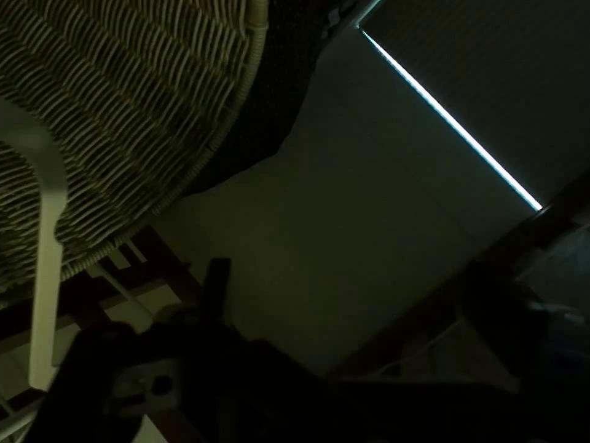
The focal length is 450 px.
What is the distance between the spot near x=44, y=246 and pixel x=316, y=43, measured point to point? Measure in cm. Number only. 64.4
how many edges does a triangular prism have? nine edges
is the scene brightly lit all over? no, it's mostly dark
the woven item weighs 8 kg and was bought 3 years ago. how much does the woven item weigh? 8 kg
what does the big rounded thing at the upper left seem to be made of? it seems to be made of woven wicker or something similar.
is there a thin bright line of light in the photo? yes, a thin bright line of light runs diagonally at the upper right.
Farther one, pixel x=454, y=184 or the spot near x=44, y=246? pixel x=454, y=184
